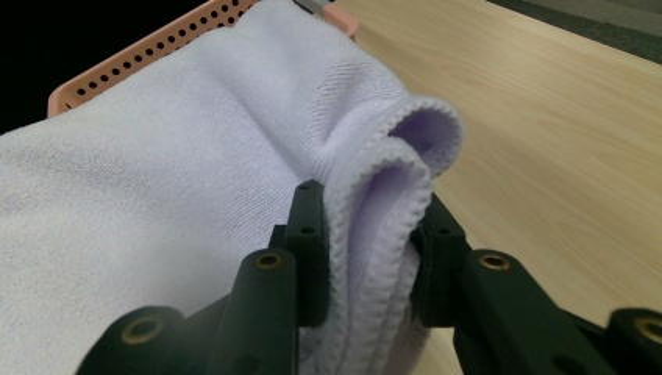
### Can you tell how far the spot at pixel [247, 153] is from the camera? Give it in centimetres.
14.6

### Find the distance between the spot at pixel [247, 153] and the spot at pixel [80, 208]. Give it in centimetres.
6.4

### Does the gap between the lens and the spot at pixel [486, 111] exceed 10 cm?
Yes

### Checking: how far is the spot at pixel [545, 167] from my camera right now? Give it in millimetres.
265

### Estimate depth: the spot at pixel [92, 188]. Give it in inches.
5.0

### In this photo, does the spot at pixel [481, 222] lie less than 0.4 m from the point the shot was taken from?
Yes

